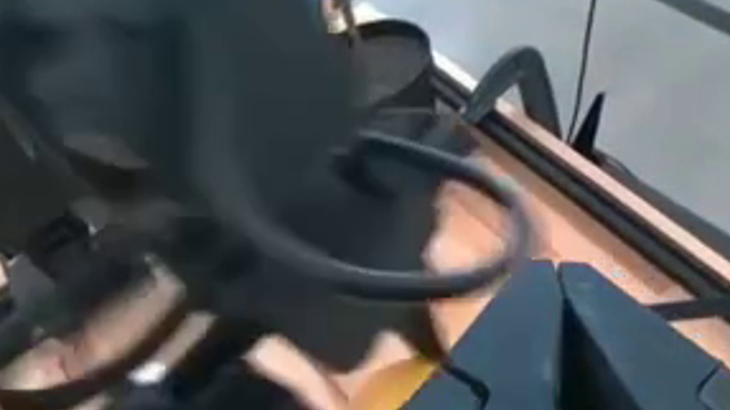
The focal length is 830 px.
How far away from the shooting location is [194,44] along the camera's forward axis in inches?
8.19

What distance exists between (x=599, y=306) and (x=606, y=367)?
1.2 cm

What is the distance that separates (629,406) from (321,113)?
0.168 meters

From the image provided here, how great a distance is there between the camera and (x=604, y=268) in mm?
632

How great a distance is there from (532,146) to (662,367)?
0.663 meters

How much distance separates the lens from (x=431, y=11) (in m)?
2.380

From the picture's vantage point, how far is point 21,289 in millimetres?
793

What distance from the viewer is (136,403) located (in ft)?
0.966

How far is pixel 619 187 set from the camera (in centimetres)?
66.0

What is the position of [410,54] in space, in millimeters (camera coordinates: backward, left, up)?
(-746, -43, 136)

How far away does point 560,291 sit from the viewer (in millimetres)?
93

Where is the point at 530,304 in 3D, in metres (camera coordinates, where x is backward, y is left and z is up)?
(-0.089, -0.018, -0.011)

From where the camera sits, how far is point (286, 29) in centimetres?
21.8

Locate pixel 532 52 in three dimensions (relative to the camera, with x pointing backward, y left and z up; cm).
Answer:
(-76.9, -16.0, 14.5)

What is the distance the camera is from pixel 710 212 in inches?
64.19
